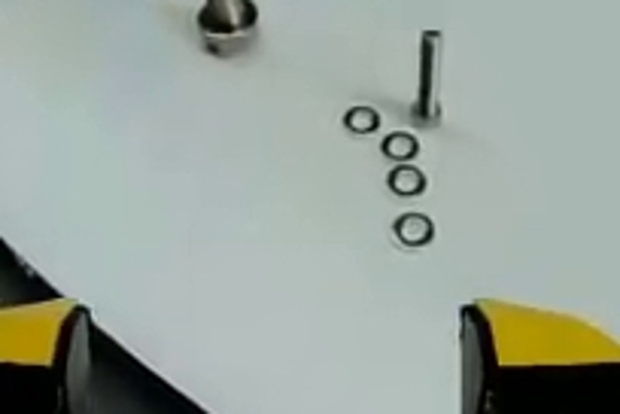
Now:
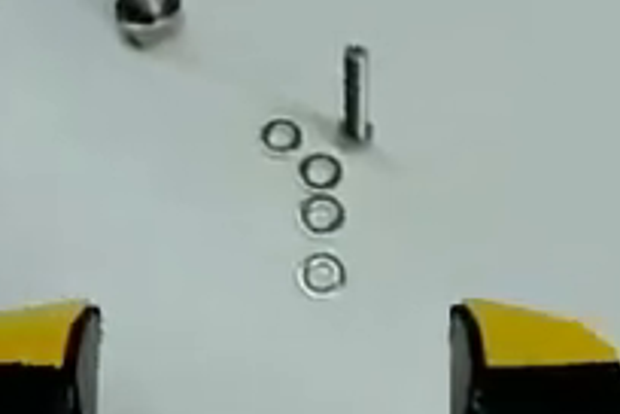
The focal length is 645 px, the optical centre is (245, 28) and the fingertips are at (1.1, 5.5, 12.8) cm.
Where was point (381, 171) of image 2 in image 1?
[456, 143]
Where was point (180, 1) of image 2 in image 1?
[256, 14]
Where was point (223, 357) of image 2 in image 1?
[331, 310]
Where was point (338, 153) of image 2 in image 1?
[414, 130]
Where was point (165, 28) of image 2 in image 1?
[244, 38]
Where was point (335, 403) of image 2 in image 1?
[437, 338]
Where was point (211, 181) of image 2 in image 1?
[298, 166]
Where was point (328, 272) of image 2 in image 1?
[418, 228]
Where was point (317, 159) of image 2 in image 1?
[396, 137]
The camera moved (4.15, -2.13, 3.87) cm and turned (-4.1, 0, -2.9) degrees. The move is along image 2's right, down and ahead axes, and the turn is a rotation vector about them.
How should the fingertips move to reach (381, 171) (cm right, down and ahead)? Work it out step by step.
Same point in image 1: (456, 143)
Lens distortion: too large to triangulate
Depth by eye: about 26.4 cm
Right of the camera: about 5.7 cm
Down from the camera: about 6.1 cm
From the fingertips = (right, down, depth) - fingertips = (5.7, 6.1, 26.4) - (1.1, 5.5, 12.8) = (4.6, 0.6, 13.6) cm
Between the fingers? no
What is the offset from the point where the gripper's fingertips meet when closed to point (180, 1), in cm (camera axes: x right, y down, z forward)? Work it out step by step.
Same point in image 1: (256, 14)
Lens distortion: small
Corrected for the turn = (256, 14) rotated by (4.1, 0, 2.9) degrees = (258, -32)
Shift in x = 258 - 180 = 78 px
Pixels from centre = 258 - 245 = 13 px
Depth = (focal length * move right - pixels from centre * move ahead) / shift = (645 * 4.15 - 13 * 3.87) / 78 = (2676.75 - 50.31) / 78 = 2626.44 / 78 = 33.7 cm
Right of the camera = (x - centre x) * depth / focal length = (180 - 245) * 33.7 / 645 = -3.4 cm
Down from the camera = (y - centre y) * depth / focal length = (1 - 28) * 33.7 / 645 = -1.4 cm
From the fingertips = (right, down, depth) - fingertips = (-3.4, -1.4, 33.7) - (1.1, 5.5, 12.8) = (-4.5, -6.9, 20.9) cm
Between the fingers? no
